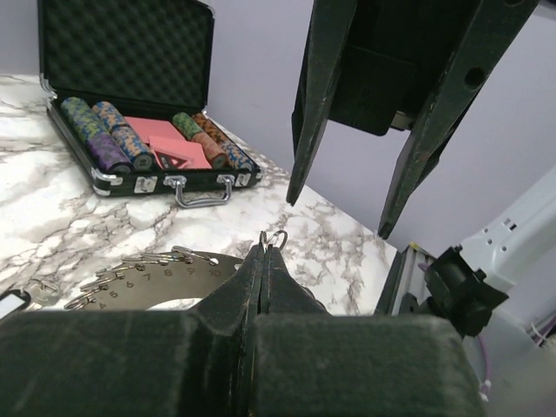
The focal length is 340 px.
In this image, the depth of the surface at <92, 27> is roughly 531 mm.
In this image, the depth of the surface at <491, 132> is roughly 638 mm.
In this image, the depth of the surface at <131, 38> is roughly 579 mm.
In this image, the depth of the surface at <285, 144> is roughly 818 mm.
